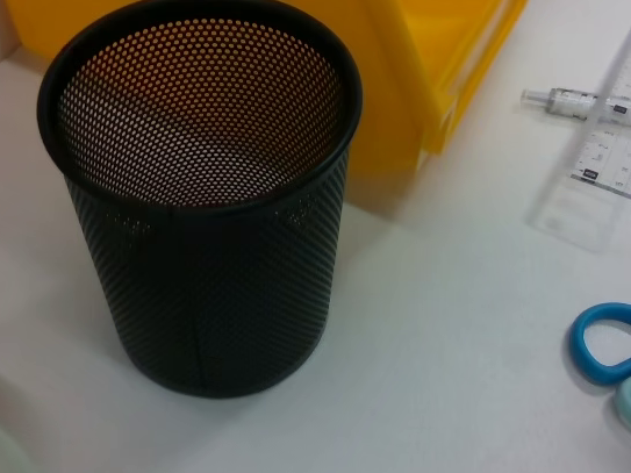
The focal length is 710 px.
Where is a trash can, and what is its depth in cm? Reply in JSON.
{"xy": [198, 114], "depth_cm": 23.8}
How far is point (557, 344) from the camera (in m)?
0.251
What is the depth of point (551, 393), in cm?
24.0
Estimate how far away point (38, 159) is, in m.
0.311
